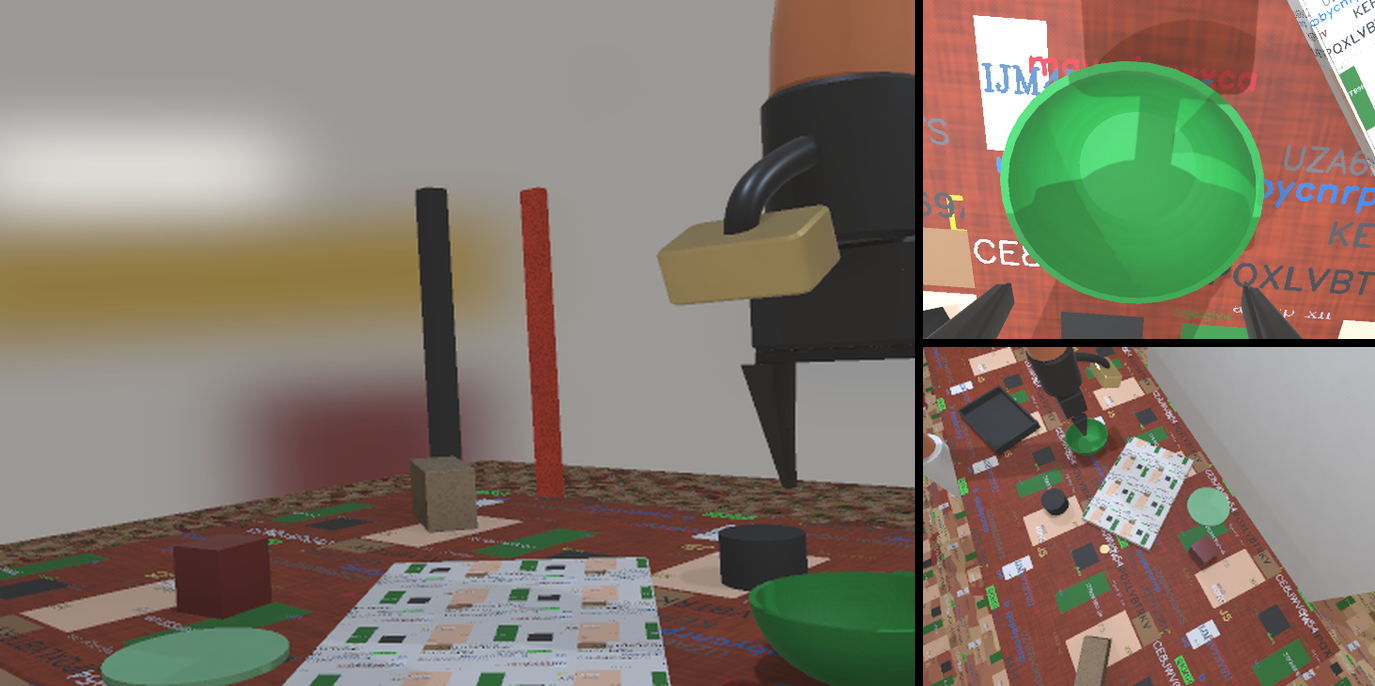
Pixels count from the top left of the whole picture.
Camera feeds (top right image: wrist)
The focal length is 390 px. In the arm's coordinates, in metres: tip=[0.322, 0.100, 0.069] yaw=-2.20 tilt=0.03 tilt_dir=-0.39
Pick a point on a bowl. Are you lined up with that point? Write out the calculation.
Bowl: pixel (1132, 182)
Where the gripper would land: (1143, 188)
Offset right in the picture ≈ -0.005 m
Offset up in the picture ≈ 0.003 m
Picture right, in the arm's axes = (cos(yaw), sin(yaw)) = (cos(-2.20), sin(-2.20)) = (-0.589, -0.808)
Picture up, in the arm's axes = (-sin(yaw), cos(yaw)) = (0.808, -0.589)
Move = offset right · picture right + offset up · picture up = -0.005 · (-0.589, -0.808) + 0.003 · (0.808, -0.589) = (0.005, 0.002) m
Target = tip + move = (0.322, 0.100) + (0.005, 0.002) = (0.327, 0.102) m
Length of the move = √(0.005² + 0.002²) = 0.005 m
Lined up (within 0.02 m)? 0.005 < 0.02, so yes
